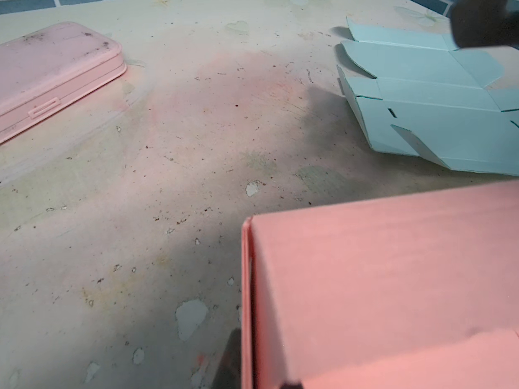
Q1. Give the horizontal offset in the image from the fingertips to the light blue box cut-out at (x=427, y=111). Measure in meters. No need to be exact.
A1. 0.21 meters to the right.

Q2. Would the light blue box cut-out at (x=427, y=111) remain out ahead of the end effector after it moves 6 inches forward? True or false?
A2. True.

